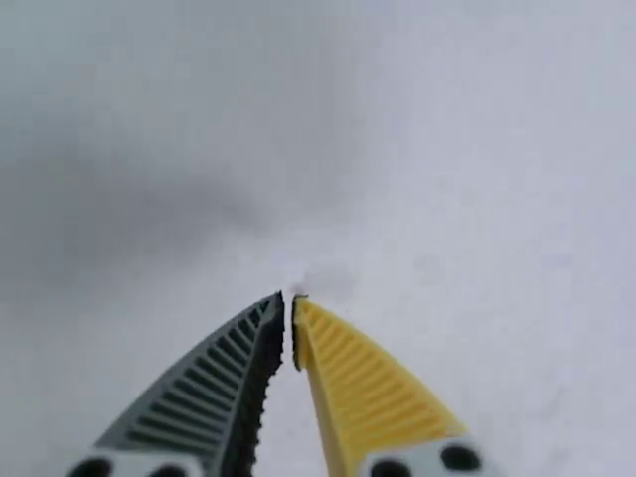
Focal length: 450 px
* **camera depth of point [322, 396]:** 10.1cm.
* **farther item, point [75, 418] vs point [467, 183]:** Point [467, 183].
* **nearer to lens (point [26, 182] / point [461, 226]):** Point [26, 182].
